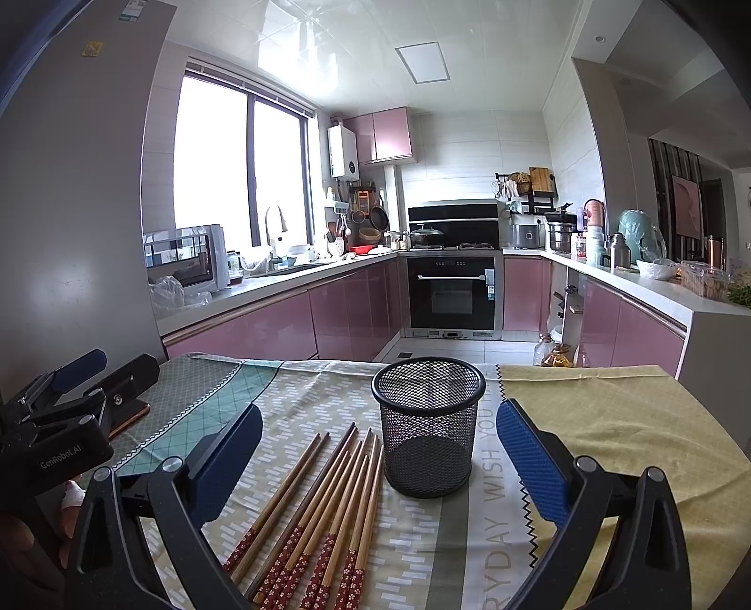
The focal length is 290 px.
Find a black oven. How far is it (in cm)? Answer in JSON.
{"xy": [452, 291], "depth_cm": 242.9}
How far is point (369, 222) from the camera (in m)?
2.876
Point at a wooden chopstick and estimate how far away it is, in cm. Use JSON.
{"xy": [285, 545], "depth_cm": 16.6}
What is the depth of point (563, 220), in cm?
166.4
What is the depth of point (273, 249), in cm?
168.9
